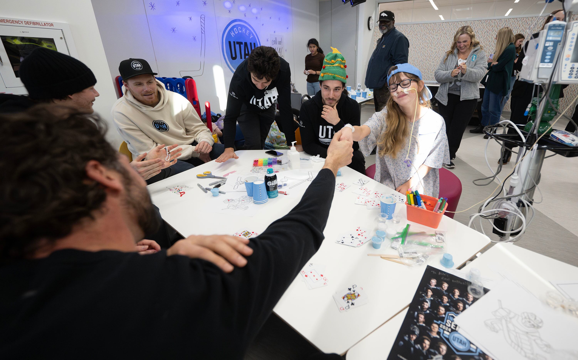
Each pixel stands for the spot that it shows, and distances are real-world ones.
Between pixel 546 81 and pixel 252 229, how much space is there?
1.58 metres

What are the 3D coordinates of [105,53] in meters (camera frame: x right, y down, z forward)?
(-1.96, -1.35, 2.80)

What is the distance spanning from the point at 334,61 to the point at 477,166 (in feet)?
9.34

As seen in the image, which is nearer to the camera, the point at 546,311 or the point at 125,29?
the point at 546,311

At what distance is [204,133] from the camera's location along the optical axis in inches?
107

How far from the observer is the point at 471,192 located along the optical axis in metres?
3.06

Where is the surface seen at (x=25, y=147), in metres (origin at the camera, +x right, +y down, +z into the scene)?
(-0.41, -0.05, 0.41)

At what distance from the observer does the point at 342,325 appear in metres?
0.81

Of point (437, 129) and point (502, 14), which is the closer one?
point (437, 129)

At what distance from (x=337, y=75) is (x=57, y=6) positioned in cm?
237

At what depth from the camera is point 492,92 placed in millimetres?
4207

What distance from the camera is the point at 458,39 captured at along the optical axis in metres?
3.33

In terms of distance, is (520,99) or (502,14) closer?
(520,99)

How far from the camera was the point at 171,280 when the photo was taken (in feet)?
1.60

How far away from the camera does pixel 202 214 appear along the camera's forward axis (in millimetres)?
1445

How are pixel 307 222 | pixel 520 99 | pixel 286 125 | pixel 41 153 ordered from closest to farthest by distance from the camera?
1. pixel 41 153
2. pixel 307 222
3. pixel 286 125
4. pixel 520 99

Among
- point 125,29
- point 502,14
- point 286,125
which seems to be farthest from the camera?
point 502,14

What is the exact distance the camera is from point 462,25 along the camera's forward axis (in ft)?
21.4

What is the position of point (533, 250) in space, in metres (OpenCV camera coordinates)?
(1.98, 0.57, 2.13)

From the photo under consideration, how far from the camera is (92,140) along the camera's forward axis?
500 mm

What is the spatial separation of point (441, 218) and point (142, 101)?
251 centimetres

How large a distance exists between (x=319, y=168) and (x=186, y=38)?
3.64 metres

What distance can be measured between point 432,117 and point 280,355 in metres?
1.80
